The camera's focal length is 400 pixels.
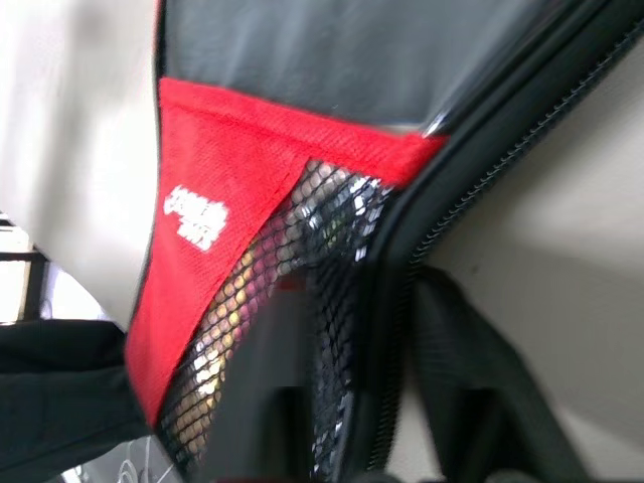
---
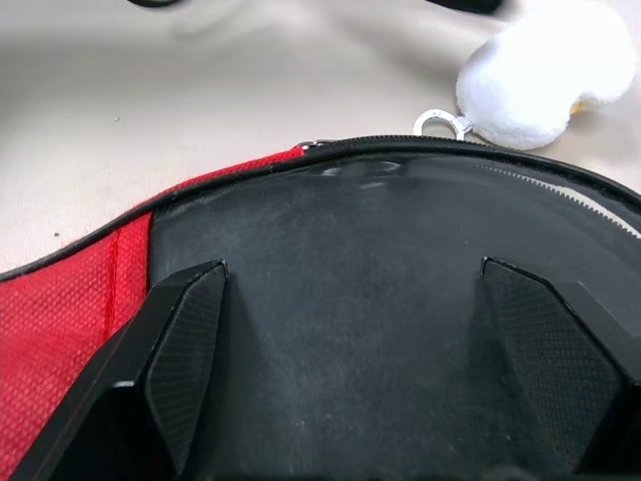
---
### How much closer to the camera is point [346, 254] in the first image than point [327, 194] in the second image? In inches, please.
1.3 inches

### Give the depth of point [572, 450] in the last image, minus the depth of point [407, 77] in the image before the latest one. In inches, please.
-0.9 inches

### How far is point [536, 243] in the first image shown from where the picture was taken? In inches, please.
around 3.4 inches

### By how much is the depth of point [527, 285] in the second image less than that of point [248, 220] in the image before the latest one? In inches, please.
1.2 inches

